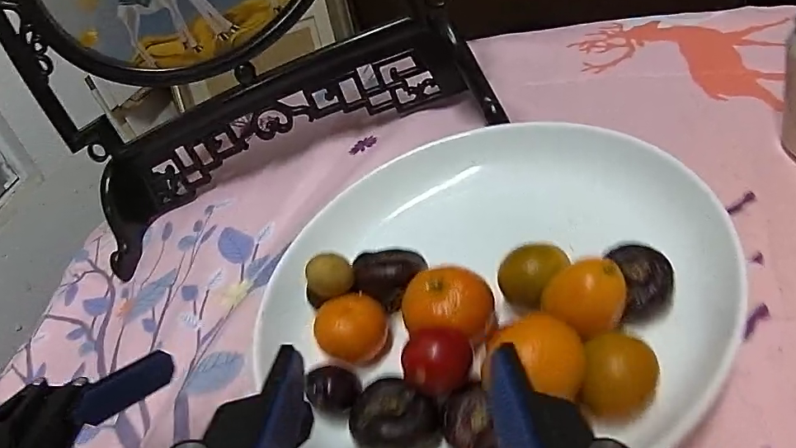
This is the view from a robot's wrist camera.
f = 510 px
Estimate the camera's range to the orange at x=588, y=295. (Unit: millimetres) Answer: 194 millimetres
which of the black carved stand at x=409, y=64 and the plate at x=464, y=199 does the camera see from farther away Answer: the black carved stand
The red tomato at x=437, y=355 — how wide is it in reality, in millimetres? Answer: 30 millimetres
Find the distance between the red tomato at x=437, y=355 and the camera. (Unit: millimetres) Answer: 206 millimetres
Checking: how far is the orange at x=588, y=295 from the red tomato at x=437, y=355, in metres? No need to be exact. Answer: 0.07 metres
